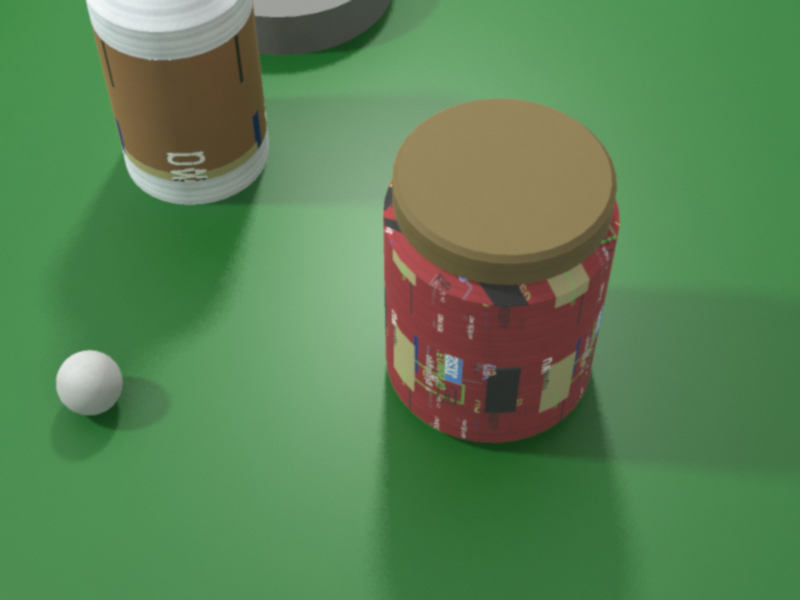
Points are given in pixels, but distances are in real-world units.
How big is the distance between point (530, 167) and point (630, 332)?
0.124 meters

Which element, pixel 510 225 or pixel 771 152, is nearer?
pixel 510 225

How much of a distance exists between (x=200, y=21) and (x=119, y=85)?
2.07 inches

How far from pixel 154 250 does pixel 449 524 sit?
183 millimetres

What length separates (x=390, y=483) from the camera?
1.621ft

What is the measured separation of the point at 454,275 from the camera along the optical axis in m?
0.431

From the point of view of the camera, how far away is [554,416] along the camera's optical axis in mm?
497

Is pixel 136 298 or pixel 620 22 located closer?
pixel 136 298

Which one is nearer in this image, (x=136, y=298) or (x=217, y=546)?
(x=217, y=546)

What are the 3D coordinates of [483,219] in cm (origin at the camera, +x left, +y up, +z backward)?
(-2.7, 2.6, -42.6)

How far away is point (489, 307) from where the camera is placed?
0.431 metres

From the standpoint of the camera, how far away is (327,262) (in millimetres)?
560

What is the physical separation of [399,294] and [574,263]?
6.6cm

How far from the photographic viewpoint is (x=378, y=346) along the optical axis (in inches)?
20.99

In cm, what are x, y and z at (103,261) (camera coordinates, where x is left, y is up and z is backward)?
(12.8, 1.7, -56.1)

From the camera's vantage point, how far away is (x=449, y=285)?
43.2 cm

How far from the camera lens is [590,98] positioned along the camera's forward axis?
2.041 ft

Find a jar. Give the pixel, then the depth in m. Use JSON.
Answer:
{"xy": [496, 266], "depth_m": 0.419}
